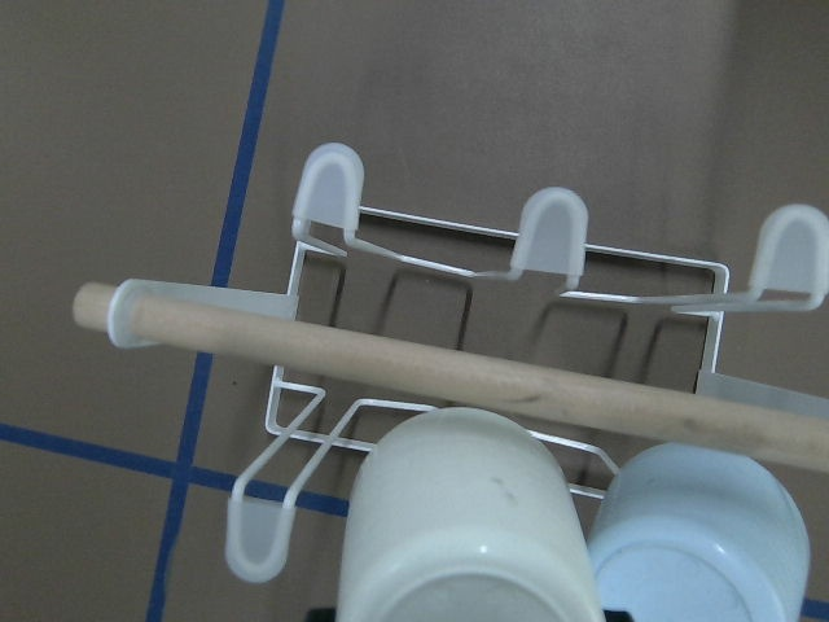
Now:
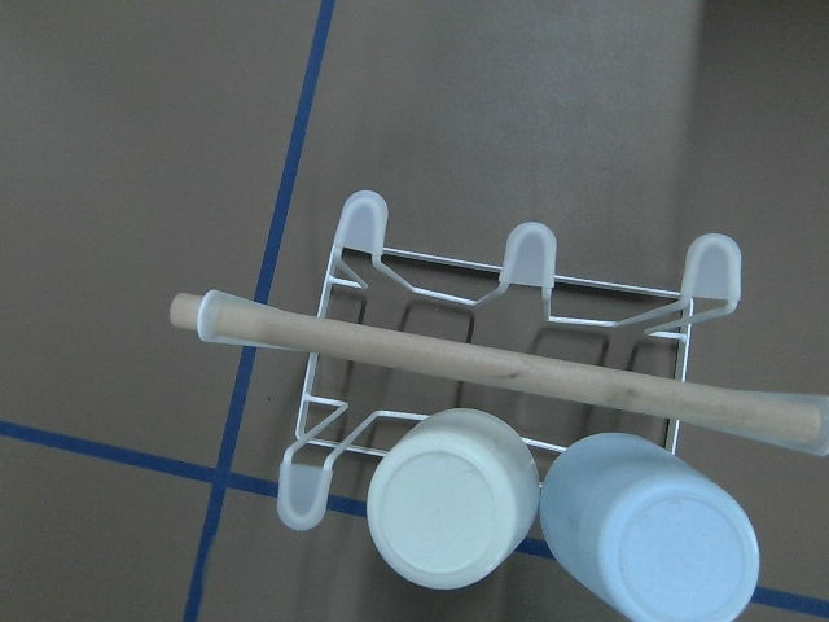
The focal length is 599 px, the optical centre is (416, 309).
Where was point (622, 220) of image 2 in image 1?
[647, 176]
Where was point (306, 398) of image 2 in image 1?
[277, 384]
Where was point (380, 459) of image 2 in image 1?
[363, 452]
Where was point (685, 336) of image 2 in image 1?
[719, 313]
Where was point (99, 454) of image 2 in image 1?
[42, 445]
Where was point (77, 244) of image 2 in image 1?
[5, 201]
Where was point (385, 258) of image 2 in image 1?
[365, 224]
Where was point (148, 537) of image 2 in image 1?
[102, 537]
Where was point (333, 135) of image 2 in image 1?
[304, 70]
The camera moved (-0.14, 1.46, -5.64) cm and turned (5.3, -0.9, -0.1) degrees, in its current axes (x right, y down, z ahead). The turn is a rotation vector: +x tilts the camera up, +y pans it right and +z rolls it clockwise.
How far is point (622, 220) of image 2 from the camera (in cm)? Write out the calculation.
Match in image 1: (647, 176)
Lens distortion: small
Corrected for the turn = (647, 176) rotated by (-5.3, 0.9, 0.1) degrees = (654, 233)
Shift in x = 654 - 622 = 32 px
Pixels from centre = 654 - 416 = 238 px
Depth = (focal length × move right - pixels from centre × move ahead) / shift = (599 × (-0.14) - 238 × (-5.64)) / 32 = (-83.86 - (-1342.32)) / 32 = 1258.46 / 32 = 39.3 cm
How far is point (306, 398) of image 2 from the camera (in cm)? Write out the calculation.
Match in image 1: (277, 384)
Lens distortion: small
Corrected for the turn = (277, 384) rotated by (-5.3, 0.9, 0.1) degrees = (285, 440)
Shift in y = 440 - 398 = 42 px
Pixels from centre = 440 - 309 = 131 px
Depth = (focal length × move down - pixels from centre × move ahead) / shift = (599 × 1.46 - 131 × (-5.64)) / 42 = (874.54 - (-738.84)) / 42 = 1613.38 / 42 = 38.4 cm
